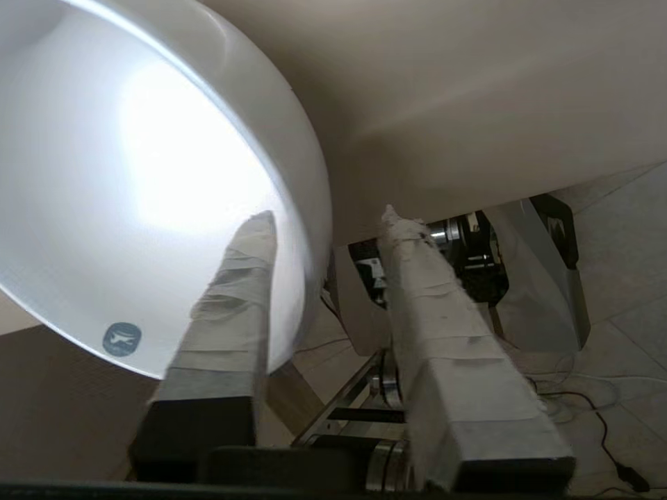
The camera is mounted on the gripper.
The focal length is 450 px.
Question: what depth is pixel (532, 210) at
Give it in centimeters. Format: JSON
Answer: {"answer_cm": 90.4}

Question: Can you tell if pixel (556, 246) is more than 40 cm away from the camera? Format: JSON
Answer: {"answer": true}

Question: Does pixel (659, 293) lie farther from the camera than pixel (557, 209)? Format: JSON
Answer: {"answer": true}

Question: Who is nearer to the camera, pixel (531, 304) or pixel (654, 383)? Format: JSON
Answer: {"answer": "pixel (531, 304)"}

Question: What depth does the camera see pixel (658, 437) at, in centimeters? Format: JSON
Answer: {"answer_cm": 157.1}

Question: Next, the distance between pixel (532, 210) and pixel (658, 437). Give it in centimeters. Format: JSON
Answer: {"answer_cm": 117.8}

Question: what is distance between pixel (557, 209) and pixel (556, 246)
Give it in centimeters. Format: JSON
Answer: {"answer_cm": 9.4}

